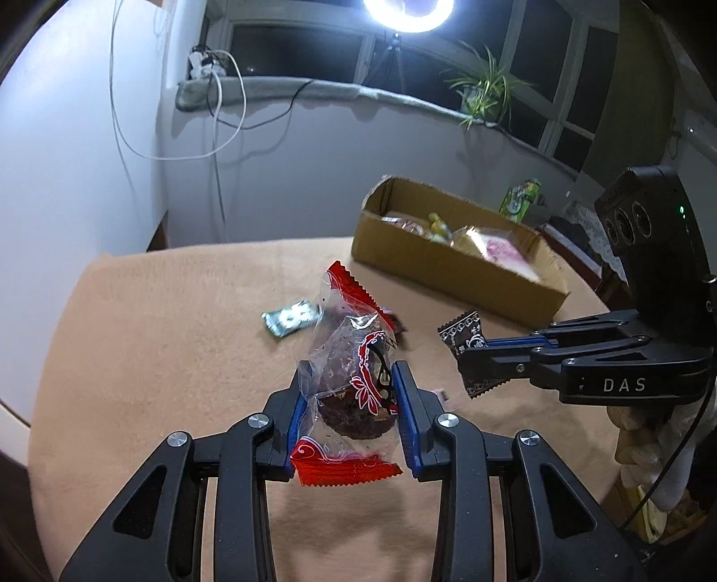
### Farther one, the table near <157, 358> or the point at <503, 207>?
point at <503, 207>

### Give an estimate of the distance between the point at <503, 224> and the table near <157, 358>. (in metres) Roughly is fine.
0.46

### How far into the scene is the point at <319, 96>, counting from the camera? (in metres) Roughly is fine.
0.51

